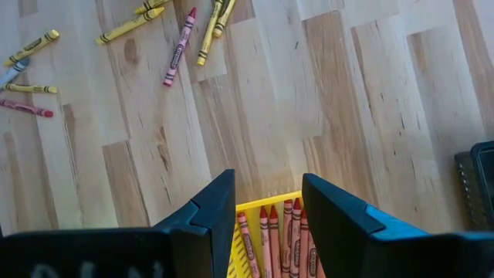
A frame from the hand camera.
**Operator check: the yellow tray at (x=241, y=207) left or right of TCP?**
left

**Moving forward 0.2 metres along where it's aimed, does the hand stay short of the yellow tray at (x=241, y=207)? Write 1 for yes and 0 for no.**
0

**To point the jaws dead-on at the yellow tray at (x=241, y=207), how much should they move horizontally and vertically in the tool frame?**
left by 0.020 metres; down by 0.076 metres

